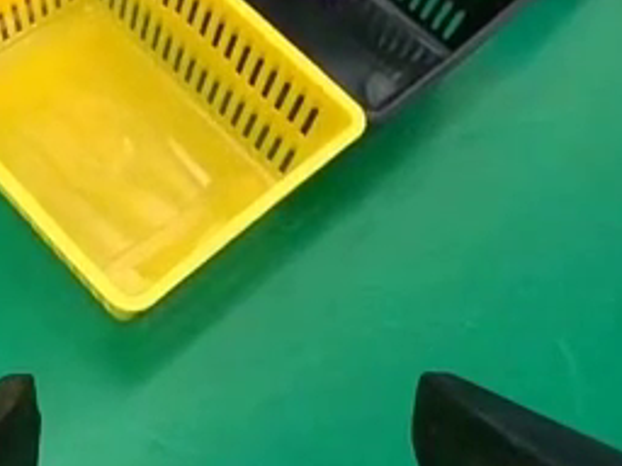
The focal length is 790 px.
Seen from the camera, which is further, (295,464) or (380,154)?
(380,154)

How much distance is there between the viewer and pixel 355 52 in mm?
364

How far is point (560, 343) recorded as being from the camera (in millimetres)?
327

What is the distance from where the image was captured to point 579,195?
0.363 m

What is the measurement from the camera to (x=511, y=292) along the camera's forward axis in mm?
332

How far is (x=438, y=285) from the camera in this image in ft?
1.065

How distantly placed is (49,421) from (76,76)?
142mm

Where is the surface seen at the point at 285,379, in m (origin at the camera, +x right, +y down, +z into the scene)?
(-0.010, 0.054, 0.289)

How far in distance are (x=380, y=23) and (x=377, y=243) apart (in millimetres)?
109

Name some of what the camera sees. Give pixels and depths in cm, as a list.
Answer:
- yellow bin [100,100]: 31.4 cm

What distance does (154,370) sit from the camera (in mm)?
277

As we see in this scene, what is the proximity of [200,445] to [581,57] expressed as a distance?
0.260m

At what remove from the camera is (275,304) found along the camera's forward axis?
30.2 centimetres

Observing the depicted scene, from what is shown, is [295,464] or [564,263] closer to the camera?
[295,464]

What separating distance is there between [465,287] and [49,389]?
0.545ft

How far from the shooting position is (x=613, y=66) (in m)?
0.404

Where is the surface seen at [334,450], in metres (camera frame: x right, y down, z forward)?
(0.007, 0.077, 0.282)
